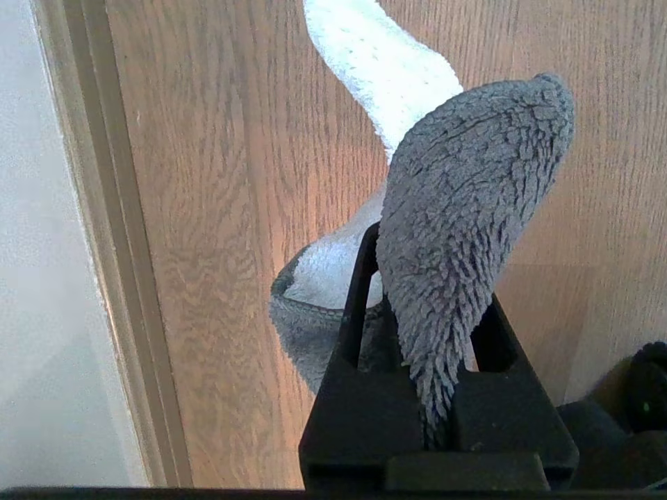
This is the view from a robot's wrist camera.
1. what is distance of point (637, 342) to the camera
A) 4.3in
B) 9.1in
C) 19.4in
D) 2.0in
C) 19.4in
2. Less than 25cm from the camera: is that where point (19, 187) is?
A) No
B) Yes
A) No
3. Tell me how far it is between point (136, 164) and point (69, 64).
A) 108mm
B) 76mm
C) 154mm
A) 108mm
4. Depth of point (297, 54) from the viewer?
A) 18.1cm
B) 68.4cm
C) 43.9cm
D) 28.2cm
C) 43.9cm
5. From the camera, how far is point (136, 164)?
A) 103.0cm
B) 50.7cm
B) 50.7cm
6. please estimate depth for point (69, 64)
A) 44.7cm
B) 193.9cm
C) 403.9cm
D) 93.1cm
A) 44.7cm
